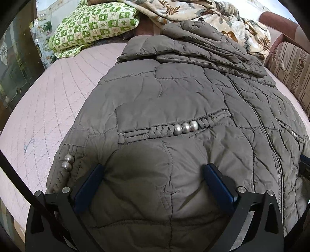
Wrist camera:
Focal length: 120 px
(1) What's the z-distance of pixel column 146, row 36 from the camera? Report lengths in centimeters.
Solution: about 27.3 cm
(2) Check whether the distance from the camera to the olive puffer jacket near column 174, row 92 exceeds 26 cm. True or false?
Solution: false
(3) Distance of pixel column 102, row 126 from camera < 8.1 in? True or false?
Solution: true
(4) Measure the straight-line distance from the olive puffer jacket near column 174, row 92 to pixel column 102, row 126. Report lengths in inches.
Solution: about 3.9 in
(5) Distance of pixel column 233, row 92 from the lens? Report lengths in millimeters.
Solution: about 164 mm
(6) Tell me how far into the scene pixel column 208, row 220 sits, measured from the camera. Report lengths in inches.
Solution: about 2.6 in
